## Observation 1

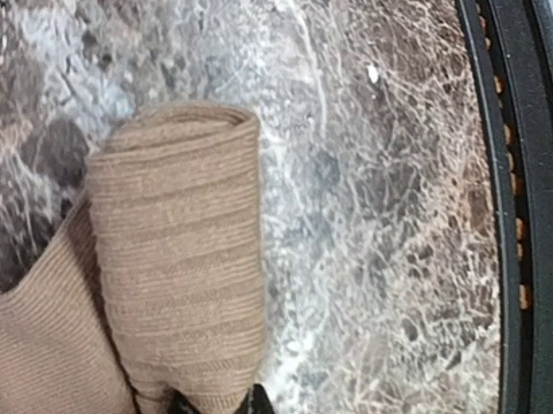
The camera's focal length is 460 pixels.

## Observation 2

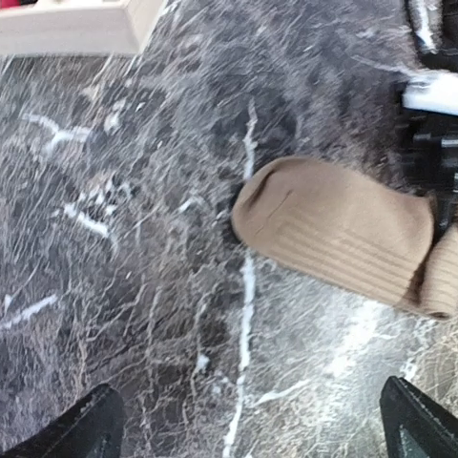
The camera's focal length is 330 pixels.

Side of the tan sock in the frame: right.
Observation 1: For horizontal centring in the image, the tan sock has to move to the right.
